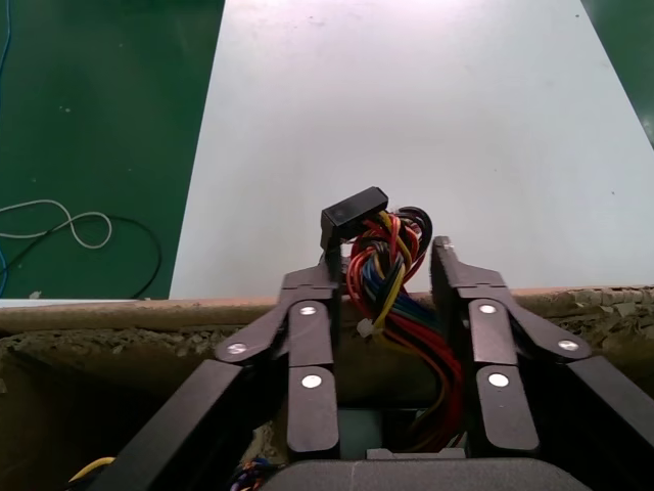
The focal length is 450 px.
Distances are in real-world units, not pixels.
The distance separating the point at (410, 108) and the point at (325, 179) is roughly 16.8 cm.
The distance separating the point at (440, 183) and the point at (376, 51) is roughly 25.5 cm.
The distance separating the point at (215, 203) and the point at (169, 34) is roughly 152.6 cm.
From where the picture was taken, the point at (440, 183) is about 54.7 cm away.
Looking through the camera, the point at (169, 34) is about 177.3 cm away.
